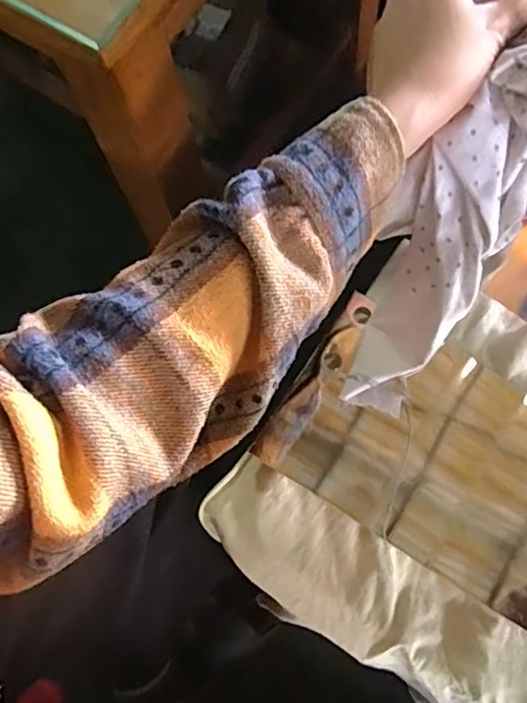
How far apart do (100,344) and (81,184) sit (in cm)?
88.4

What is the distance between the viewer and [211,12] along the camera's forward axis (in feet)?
2.937

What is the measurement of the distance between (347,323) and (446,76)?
22.6 centimetres

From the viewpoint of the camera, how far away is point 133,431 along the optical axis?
27.9 cm

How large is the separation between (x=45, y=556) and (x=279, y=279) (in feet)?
0.571

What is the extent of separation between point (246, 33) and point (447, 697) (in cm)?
82.0

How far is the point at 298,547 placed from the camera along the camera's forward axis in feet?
1.290

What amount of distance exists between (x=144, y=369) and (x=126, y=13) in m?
0.307

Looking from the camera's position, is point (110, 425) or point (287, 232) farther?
point (287, 232)

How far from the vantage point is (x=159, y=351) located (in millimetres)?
284

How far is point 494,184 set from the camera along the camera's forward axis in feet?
1.170

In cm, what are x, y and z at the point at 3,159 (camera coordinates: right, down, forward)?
(-43.5, -31.3, 102.2)

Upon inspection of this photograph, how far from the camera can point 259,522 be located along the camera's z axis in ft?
1.315

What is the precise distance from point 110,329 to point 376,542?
24.1 cm

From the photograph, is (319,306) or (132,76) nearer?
(319,306)

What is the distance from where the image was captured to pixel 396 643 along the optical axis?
363 mm

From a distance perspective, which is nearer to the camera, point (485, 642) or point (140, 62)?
point (485, 642)

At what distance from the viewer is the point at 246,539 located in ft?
1.314

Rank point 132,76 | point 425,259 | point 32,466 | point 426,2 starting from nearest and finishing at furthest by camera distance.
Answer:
point 32,466
point 426,2
point 425,259
point 132,76

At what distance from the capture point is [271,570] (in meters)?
0.392

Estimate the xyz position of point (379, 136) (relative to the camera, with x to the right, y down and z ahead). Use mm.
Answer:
(62, -111, 311)

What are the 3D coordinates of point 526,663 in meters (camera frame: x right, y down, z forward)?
(0.187, 0.222, 0.360)

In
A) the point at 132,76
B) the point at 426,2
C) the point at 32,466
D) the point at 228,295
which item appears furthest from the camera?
the point at 132,76
